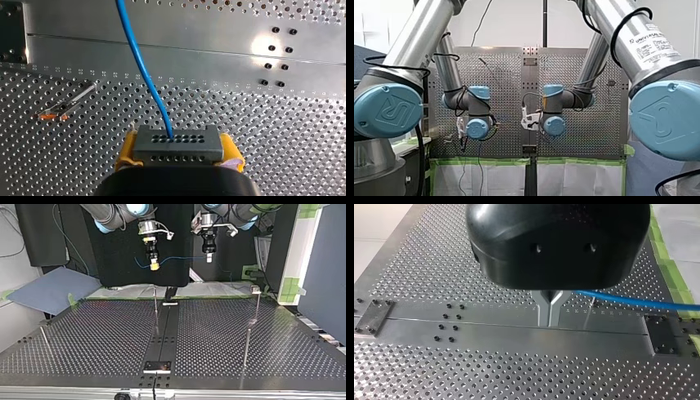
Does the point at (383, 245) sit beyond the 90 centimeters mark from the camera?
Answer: no
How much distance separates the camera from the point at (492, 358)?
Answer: Roughly 49.3 centimeters.
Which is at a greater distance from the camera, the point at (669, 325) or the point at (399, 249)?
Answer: The point at (399, 249) is farther.
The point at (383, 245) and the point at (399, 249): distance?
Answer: Around 5.3 centimeters, point to point.
